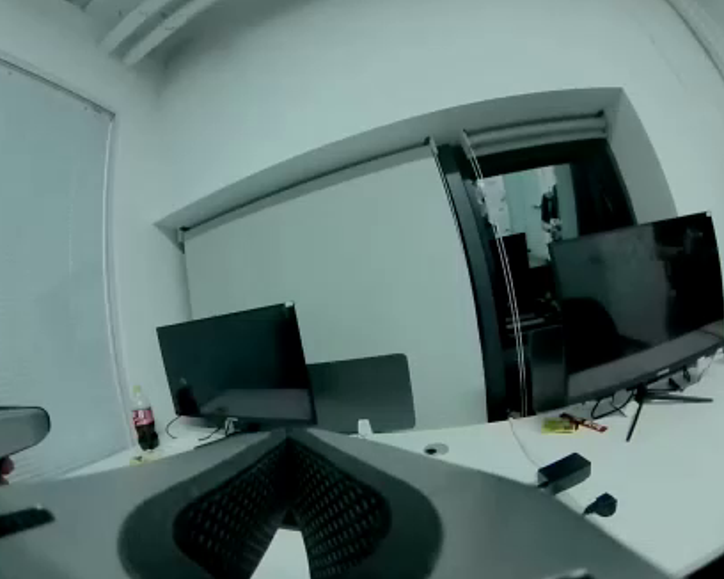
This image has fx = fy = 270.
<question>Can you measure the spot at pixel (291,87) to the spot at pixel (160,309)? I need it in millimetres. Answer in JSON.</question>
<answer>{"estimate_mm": 1220}</answer>
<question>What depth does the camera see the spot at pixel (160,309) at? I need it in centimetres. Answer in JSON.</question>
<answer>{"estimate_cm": 106}</answer>
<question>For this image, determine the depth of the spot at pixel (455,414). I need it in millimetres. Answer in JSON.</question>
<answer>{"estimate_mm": 951}</answer>
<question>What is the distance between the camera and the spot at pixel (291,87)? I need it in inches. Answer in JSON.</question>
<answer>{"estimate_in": 40}</answer>
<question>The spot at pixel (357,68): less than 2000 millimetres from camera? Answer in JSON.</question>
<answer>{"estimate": true}</answer>
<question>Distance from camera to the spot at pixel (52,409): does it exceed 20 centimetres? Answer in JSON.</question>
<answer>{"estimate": true}</answer>
